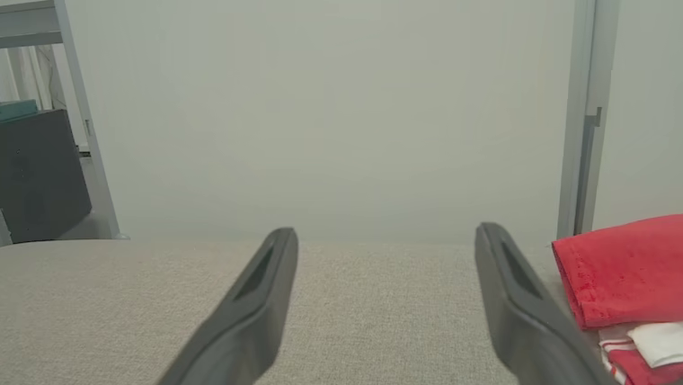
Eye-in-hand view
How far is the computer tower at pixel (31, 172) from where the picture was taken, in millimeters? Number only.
1691
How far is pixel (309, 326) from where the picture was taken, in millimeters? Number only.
394
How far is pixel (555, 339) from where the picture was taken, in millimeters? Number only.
70
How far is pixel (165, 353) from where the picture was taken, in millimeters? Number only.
377
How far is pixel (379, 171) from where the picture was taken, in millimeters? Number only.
870
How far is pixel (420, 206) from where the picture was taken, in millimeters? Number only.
871
